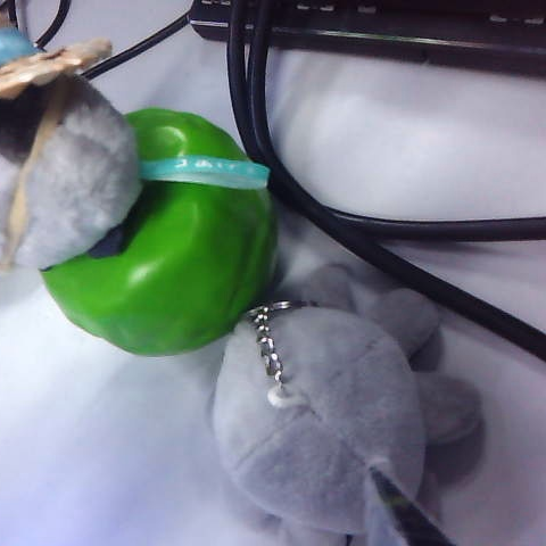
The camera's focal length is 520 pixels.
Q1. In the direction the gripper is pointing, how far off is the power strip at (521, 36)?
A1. 11.8 cm

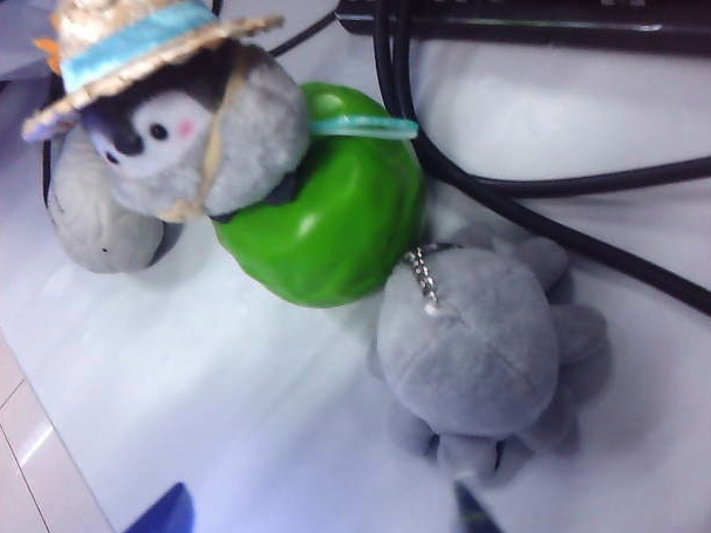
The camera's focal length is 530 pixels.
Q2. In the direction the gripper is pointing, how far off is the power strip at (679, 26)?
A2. 14.7 cm

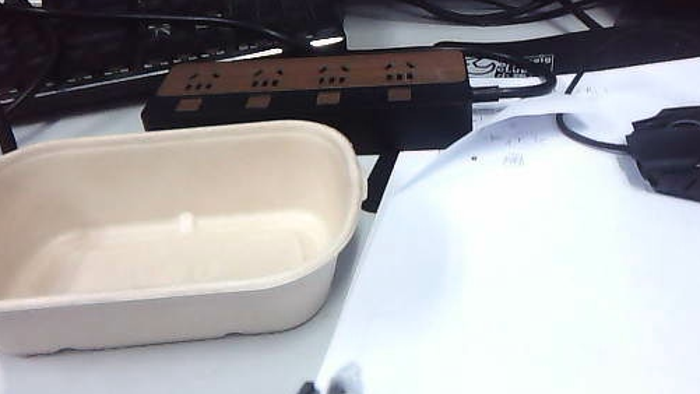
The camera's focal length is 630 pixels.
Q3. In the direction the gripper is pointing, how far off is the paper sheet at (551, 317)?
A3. 12.9 cm

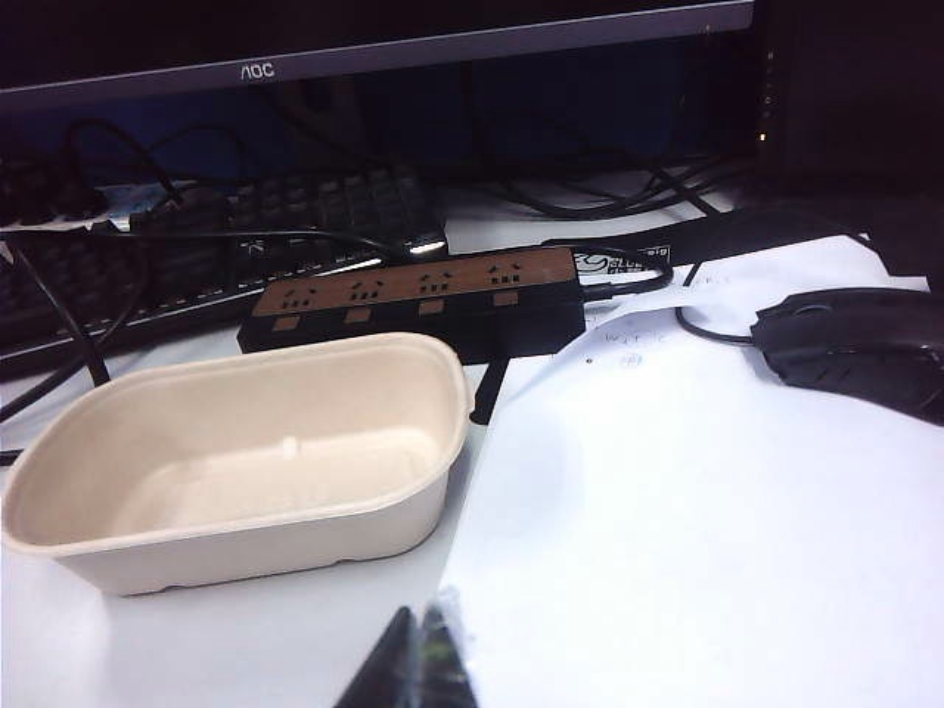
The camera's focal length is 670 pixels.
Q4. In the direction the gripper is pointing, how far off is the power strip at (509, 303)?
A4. 26.4 cm

